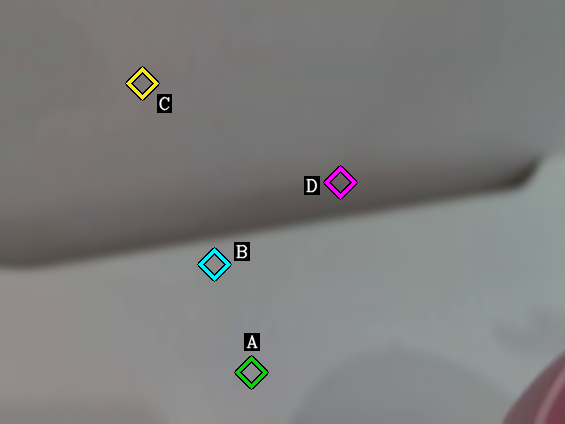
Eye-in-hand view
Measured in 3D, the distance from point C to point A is 0.133 meters.
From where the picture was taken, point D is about 0.408 meters away.
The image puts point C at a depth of 0.292 meters.
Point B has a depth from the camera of 0.350 meters.
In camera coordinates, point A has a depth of 0.313 meters.
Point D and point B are 0.098 meters apart.
